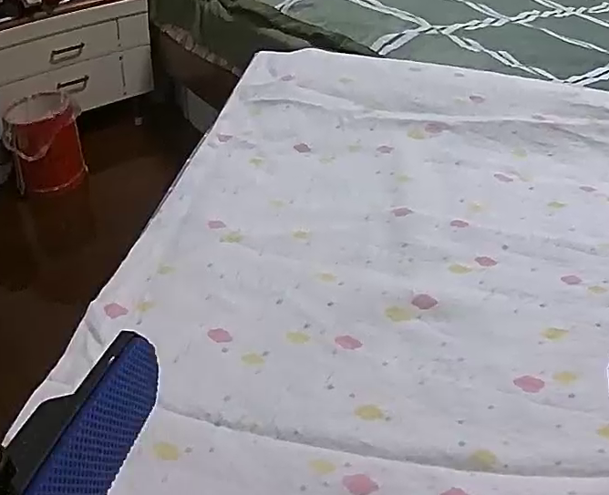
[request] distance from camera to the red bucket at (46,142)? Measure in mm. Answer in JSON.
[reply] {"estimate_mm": 1480}
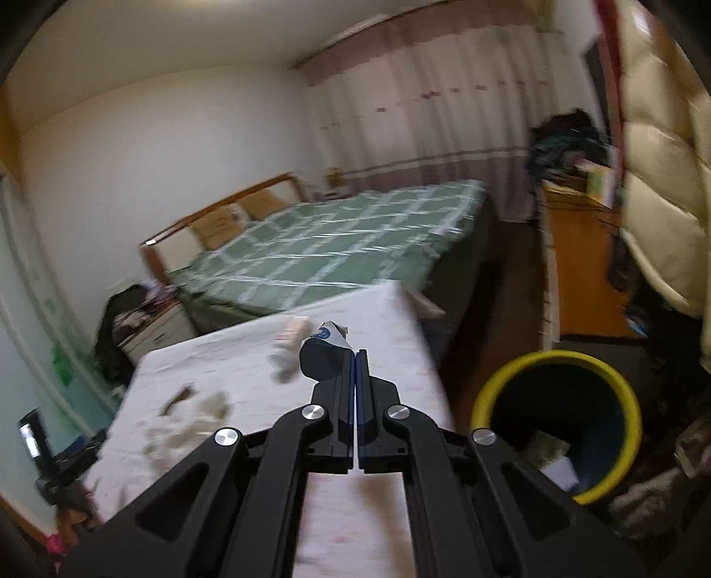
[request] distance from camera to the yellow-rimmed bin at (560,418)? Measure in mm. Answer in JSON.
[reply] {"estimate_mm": 314}
